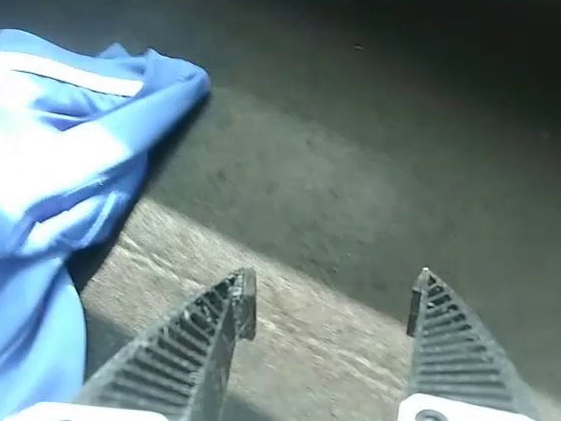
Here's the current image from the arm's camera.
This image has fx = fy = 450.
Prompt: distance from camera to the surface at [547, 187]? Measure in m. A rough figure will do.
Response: 0.29m.

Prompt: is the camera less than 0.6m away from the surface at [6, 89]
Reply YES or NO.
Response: YES.

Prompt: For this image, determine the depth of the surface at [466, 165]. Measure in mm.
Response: 296mm.

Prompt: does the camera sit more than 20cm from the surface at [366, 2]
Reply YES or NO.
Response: YES.

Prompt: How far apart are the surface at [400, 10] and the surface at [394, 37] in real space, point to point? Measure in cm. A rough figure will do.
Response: 2cm.

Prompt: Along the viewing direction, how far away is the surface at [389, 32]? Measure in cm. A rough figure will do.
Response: 32cm.

